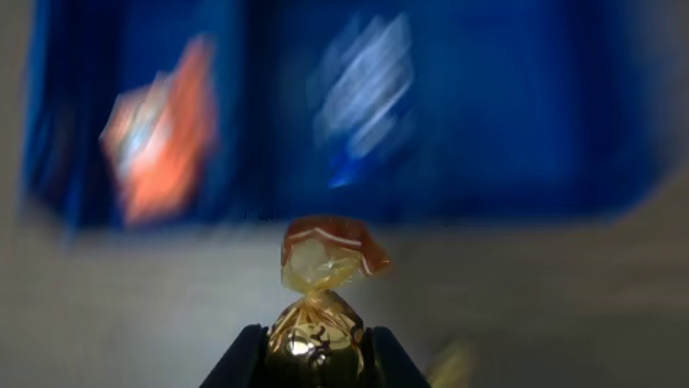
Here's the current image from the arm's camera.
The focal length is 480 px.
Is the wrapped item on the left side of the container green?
No, the wrapped item on the left side is orange with a pale patch.
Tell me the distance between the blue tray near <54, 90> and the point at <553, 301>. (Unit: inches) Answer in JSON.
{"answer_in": 11.9}
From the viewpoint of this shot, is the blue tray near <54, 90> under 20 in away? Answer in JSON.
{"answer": true}
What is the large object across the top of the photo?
A blue tray
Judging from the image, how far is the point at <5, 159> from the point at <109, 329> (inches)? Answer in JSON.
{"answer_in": 5.5}
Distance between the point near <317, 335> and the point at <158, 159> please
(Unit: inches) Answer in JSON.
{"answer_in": 8.7}
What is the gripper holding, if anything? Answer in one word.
Candy
